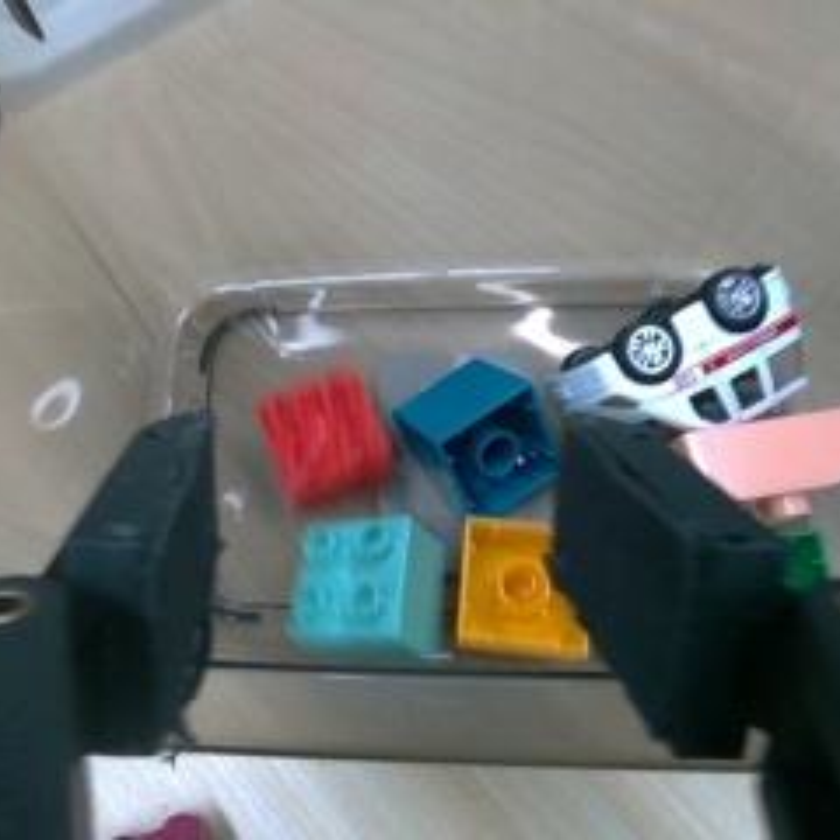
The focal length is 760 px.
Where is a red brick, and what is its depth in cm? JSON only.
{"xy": [327, 432], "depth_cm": 21.5}
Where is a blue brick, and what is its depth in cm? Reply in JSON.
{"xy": [477, 432], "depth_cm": 20.9}
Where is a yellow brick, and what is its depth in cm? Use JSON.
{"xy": [516, 586], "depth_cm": 19.5}
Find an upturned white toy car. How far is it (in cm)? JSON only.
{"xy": [701, 344], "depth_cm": 19.3}
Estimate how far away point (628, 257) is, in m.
0.254
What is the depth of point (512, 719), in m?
0.088
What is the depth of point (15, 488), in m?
0.178
